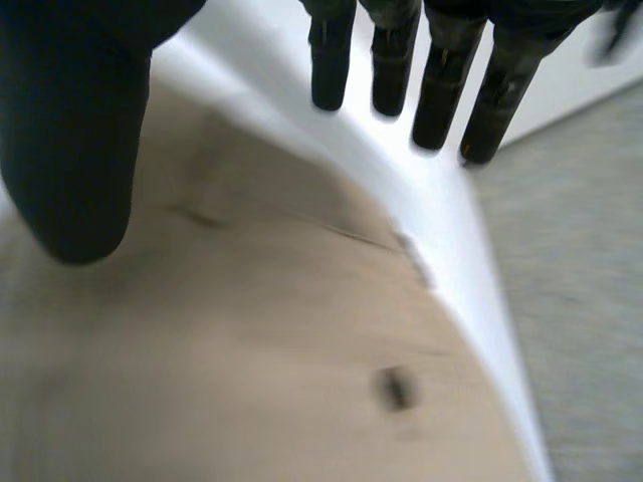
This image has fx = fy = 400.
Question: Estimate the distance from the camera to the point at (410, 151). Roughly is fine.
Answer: 60cm

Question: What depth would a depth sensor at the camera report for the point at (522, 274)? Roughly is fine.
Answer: 70cm

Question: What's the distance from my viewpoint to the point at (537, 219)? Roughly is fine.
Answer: 73cm

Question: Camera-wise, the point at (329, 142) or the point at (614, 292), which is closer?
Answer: The point at (329, 142)

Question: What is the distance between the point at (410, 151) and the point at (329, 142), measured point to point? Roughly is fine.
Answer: 24cm

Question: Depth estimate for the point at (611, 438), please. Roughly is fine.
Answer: 53cm

